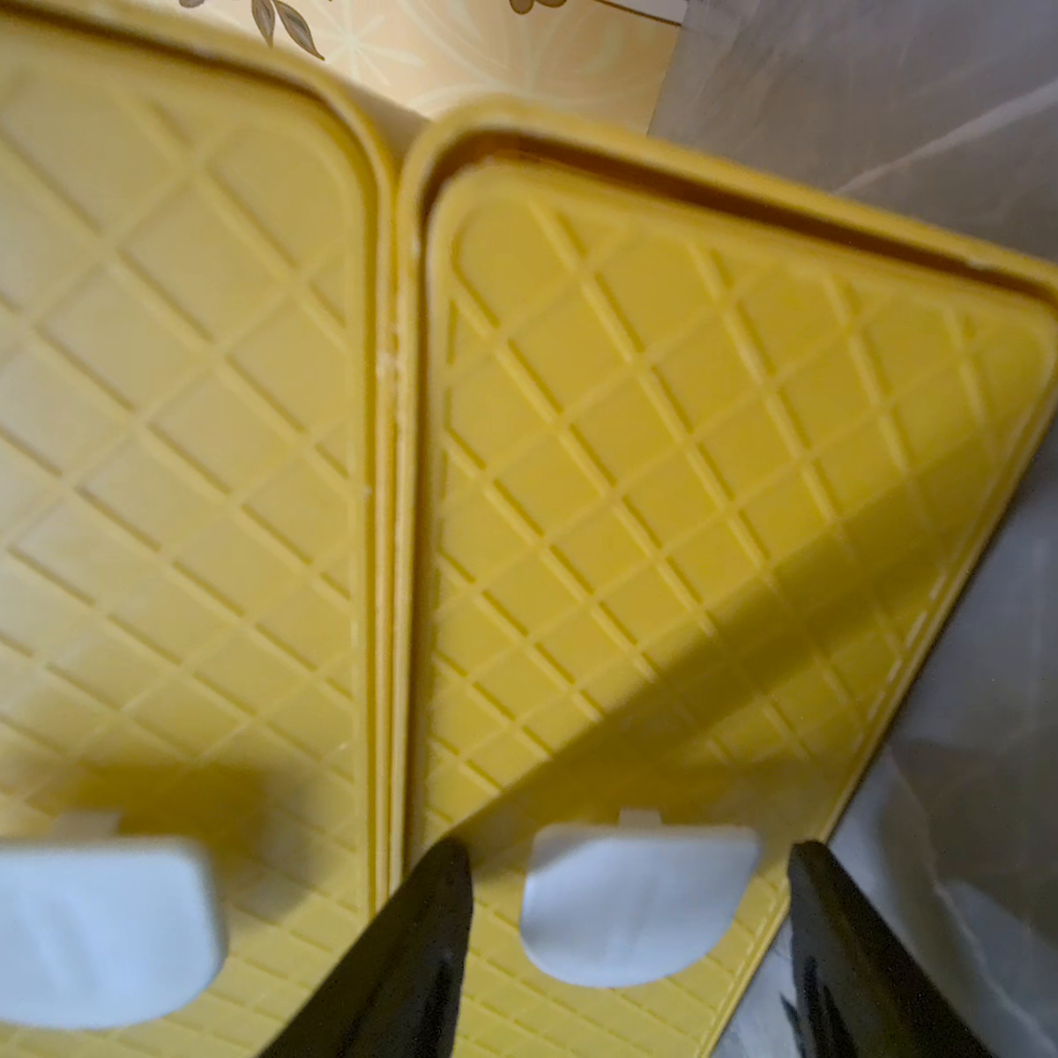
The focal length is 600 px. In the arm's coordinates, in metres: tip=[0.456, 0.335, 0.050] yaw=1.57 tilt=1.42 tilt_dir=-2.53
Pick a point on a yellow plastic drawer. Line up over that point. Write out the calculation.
Yellow plastic drawer: pixel (742, 383)
Where the gripper would land: (620, 871)
Error right in the picture ≈ 0.061 m
Error up in the picture ≈ 0.042 m
Picture right, in the arm's axes = (cos(yaw), sin(yaw)) = (cos(1.57), sin(1.57)) = (0.001, 1.000)
Picture up, in the arm's axes = (-sin(yaw), cos(yaw)) = (-1.000, 0.001)
Move = error right × picture right + error up × picture up = 0.061 × (0.001, 1.000) + 0.042 × (-1.000, 0.001) = (-0.042, 0.061) m
Target = tip + move = (0.456, 0.335) + (-0.042, 0.061) = (0.414, 0.396) m
Length of the move = √((-0.042)² + 0.061²) = 0.074 m
Lined up before the move (within 0.02 m)? 0.074 ≥ 0.02, so no
